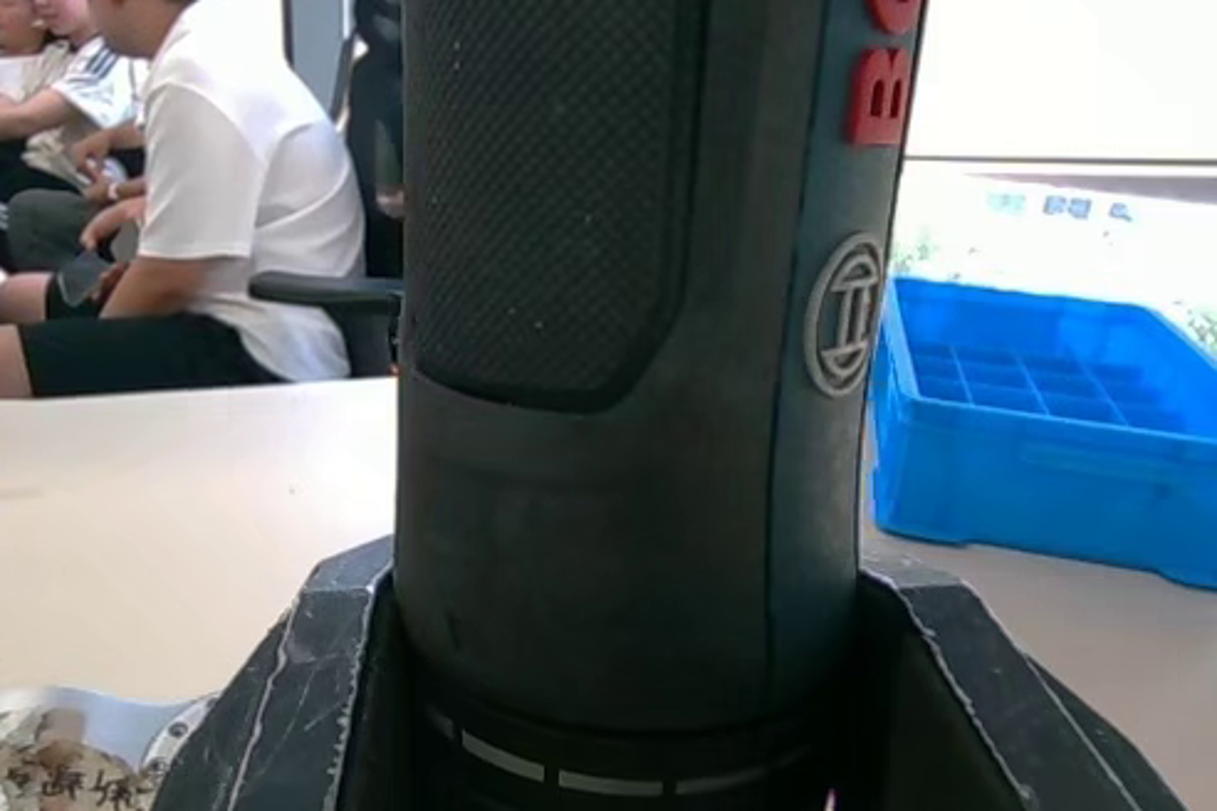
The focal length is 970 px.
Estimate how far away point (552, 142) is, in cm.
6.1
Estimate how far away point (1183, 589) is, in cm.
50.0
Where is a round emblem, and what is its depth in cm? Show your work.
Position in the image: (844, 305)
Endpoints: (832, 397), (852, 235)
Size in the image = √((852 − 832)² + (397 − 235)²) = 163 px
Real size ≈ 1.1 cm
Depth = focal length × real size / size in the image = 970 × 1.1 / 163 = 6.5 cm
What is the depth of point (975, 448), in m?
0.500
